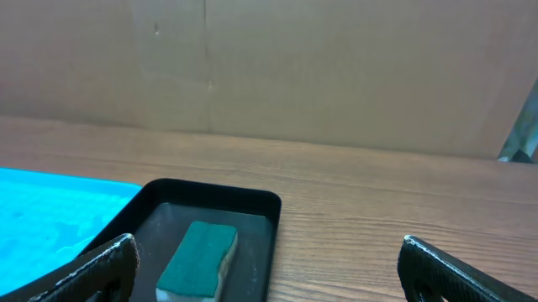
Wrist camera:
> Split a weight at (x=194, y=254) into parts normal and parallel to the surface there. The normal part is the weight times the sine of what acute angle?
90°
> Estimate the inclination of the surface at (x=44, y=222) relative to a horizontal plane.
1°
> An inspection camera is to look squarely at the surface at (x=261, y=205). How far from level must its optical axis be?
4°
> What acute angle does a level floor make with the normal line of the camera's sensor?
26°
